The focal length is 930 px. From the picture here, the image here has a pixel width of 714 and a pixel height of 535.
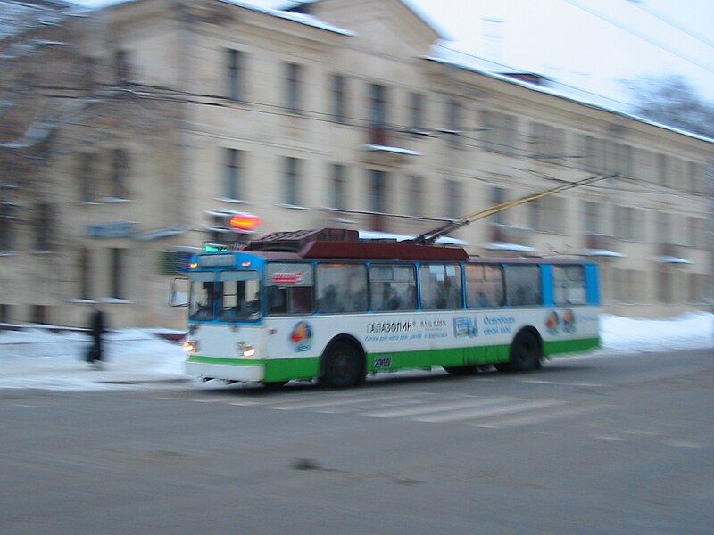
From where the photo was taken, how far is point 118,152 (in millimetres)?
27938

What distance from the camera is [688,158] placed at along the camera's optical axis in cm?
5344

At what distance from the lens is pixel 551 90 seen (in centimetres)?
4234

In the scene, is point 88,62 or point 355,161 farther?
point 355,161

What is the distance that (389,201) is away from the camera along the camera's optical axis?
34.6 m

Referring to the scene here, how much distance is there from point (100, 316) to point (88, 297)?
385 inches

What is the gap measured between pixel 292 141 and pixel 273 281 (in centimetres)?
1551

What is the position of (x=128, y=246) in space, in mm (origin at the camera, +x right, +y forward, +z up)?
(-7242, 29328, 664)

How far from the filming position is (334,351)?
679 inches

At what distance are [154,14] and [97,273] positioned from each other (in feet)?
27.4

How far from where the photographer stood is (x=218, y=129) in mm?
29000

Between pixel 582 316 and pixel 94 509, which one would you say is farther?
pixel 582 316

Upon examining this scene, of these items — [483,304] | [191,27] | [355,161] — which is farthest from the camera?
[355,161]

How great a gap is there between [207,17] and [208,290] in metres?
14.0

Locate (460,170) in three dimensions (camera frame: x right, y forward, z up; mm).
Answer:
(4198, 37750, 3943)

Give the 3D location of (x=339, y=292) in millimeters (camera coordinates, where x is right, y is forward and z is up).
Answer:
(-326, 17344, -459)

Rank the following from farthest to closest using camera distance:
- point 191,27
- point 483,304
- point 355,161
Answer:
1. point 355,161
2. point 191,27
3. point 483,304

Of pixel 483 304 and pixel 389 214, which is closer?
pixel 483 304

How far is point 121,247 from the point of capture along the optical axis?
2945 cm

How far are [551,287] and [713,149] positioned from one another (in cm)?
3767

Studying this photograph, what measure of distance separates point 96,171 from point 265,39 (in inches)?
271

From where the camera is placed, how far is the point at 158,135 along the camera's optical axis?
1061 inches

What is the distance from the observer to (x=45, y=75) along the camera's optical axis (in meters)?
21.9
